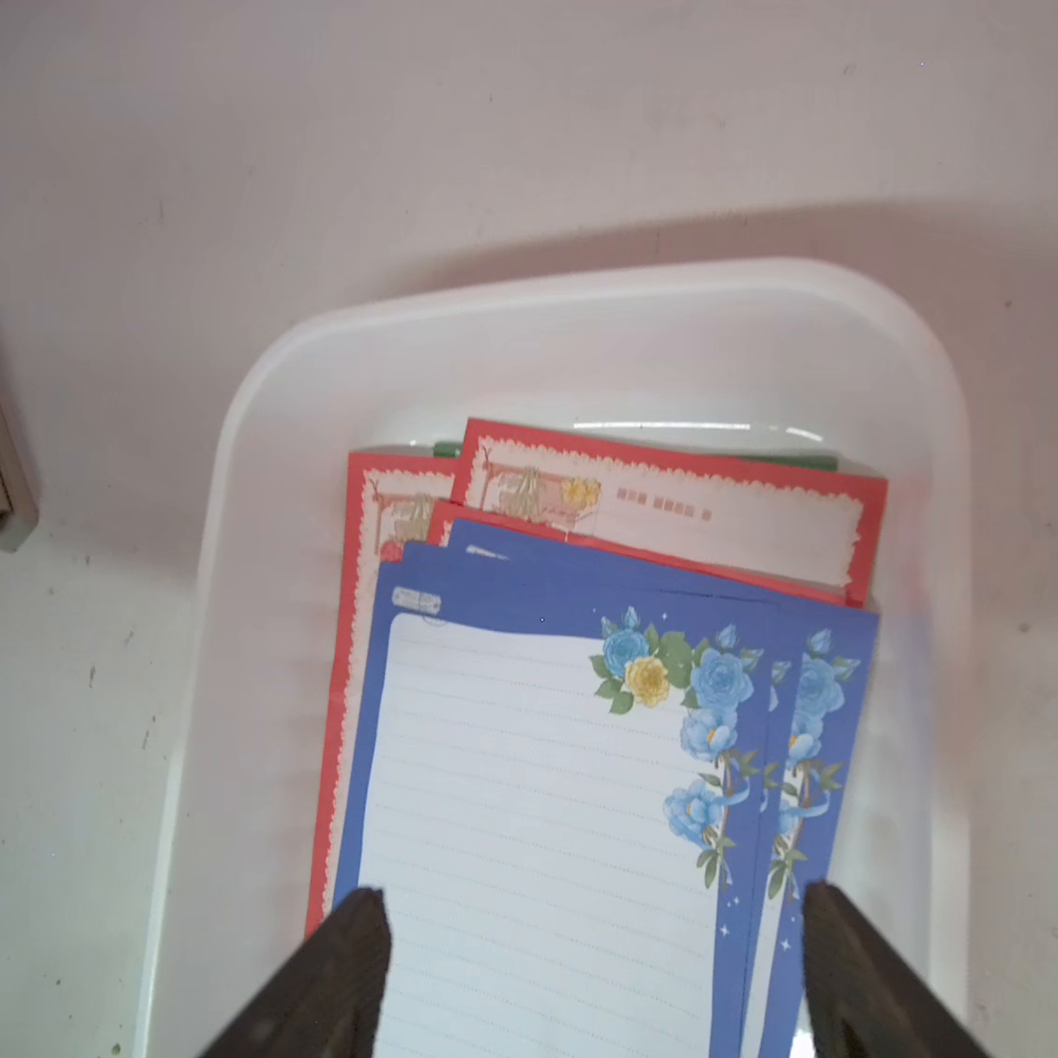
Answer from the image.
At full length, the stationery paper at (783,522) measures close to 17.5 cm.
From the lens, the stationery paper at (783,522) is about 22.9 cm away.
